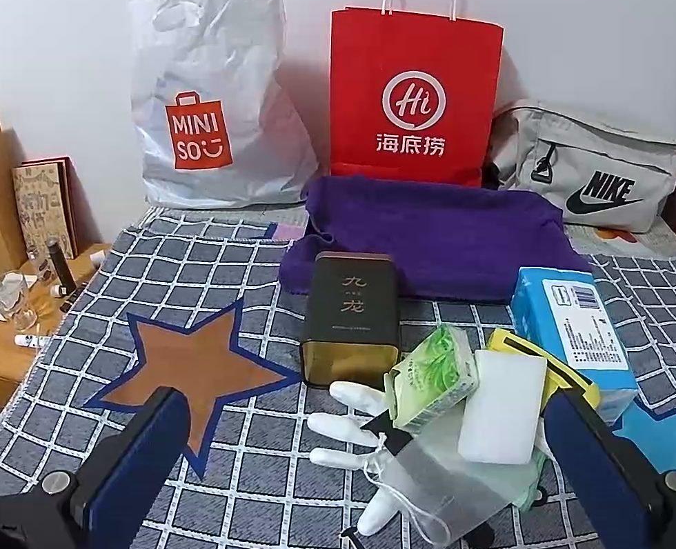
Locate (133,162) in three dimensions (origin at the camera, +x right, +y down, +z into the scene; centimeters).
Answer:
(-40.0, -21.4, 73.6)

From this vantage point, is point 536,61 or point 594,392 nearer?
point 594,392

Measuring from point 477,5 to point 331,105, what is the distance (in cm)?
29.0

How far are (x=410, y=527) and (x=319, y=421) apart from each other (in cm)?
10.9

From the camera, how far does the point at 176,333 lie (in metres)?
0.403

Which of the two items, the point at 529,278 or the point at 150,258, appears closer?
the point at 529,278

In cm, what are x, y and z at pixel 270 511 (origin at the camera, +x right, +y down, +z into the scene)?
(-5.2, 17.1, 27.1)

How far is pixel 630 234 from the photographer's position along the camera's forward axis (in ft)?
1.912

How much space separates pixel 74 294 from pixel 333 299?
1.967 feet

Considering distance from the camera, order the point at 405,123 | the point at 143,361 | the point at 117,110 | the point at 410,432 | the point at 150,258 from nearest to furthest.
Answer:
the point at 410,432 < the point at 143,361 < the point at 150,258 < the point at 405,123 < the point at 117,110

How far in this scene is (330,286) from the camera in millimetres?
376

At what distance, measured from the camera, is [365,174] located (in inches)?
24.05

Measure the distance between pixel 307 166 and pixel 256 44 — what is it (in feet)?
0.664

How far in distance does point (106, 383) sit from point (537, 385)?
0.365 m

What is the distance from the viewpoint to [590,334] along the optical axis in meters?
0.334

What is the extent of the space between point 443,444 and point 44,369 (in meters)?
0.378

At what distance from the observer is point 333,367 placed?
1.138 ft

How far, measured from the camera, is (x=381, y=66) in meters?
0.508

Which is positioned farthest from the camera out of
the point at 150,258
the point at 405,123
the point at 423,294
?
the point at 405,123

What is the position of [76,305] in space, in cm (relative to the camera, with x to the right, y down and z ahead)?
(-29.9, 3.6, 41.6)

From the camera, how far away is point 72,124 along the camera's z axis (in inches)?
26.95

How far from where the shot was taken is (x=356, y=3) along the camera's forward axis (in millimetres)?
552

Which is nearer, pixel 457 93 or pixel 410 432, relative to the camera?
pixel 410 432
